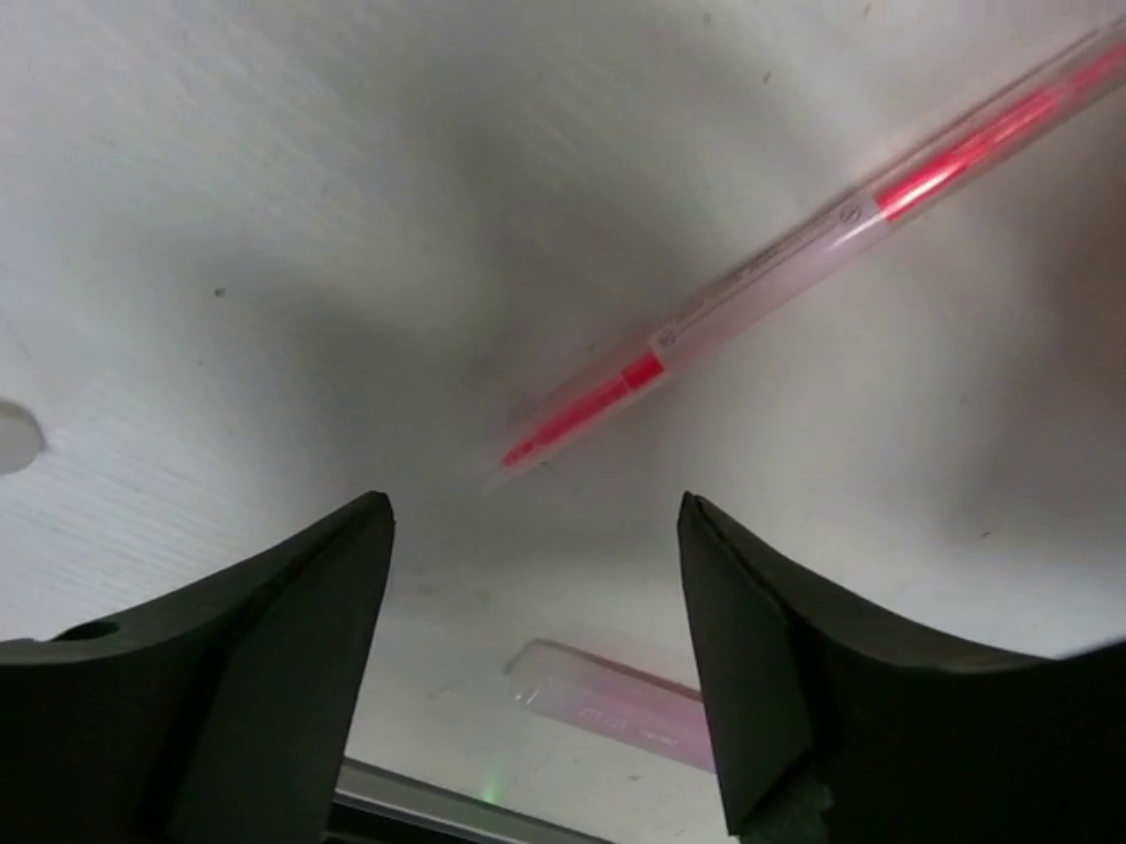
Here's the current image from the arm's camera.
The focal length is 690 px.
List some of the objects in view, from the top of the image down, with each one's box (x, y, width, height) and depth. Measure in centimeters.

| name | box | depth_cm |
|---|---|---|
| red pen | [500, 18, 626, 457] | 11.5 |
| gray round object | [0, 401, 44, 74] | 15.2 |

